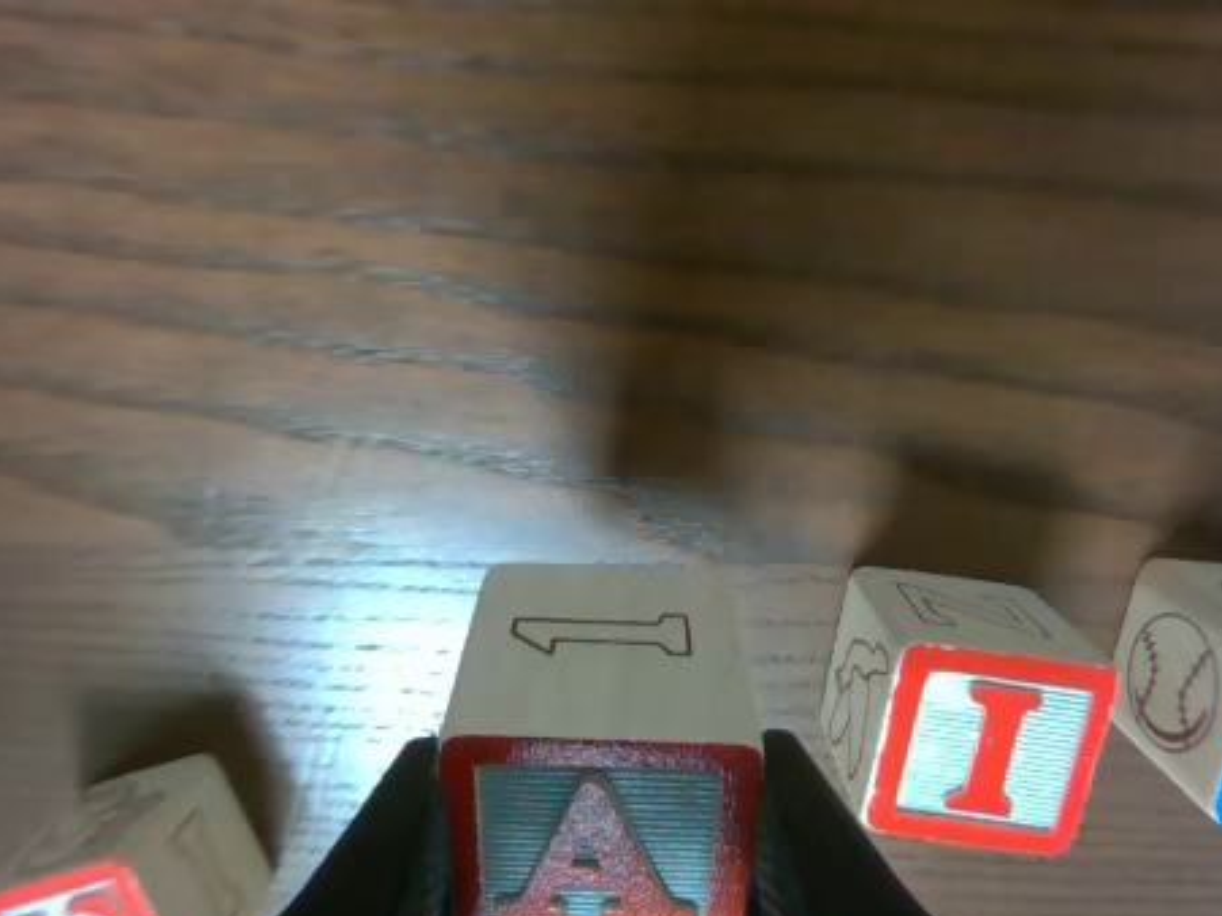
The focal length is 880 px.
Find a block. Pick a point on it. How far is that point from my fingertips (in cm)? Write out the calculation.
Where the fingertips would meet: pixel (583, 807), depth ≈ 9.5 cm
Block: pixel (968, 692), depth ≈ 11.7 cm
Ahead = object depth - fingertip depth = 11.7 - 9.5 = 2.2 cm
Right of the fingertips ≈ 5.1 cm
Down from the fingertips ≈ -0.7 cm
Total distance = √(ahead² + right² + down²) = √(2.2² + 5.1² + (-0.7)²) = 5.6 cm
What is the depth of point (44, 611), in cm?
15.6
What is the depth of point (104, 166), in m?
0.136
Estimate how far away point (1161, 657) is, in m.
0.133
